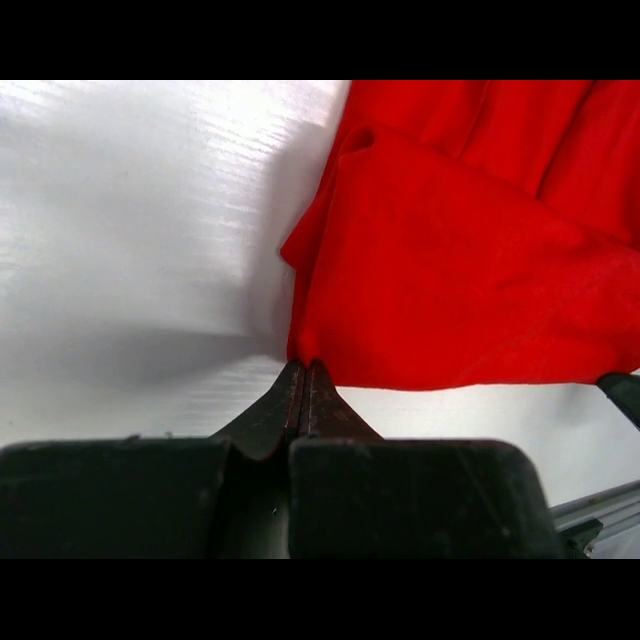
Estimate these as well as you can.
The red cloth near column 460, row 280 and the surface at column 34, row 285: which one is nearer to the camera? The surface at column 34, row 285
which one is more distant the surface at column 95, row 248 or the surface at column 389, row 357 The surface at column 389, row 357
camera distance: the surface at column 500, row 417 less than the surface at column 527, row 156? No
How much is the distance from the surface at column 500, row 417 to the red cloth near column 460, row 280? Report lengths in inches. About 5.7 inches
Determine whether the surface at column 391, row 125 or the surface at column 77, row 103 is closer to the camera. The surface at column 77, row 103
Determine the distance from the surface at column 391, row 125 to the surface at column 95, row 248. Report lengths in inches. About 4.2 inches
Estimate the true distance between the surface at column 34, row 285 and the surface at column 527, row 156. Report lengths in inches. About 7.8 inches
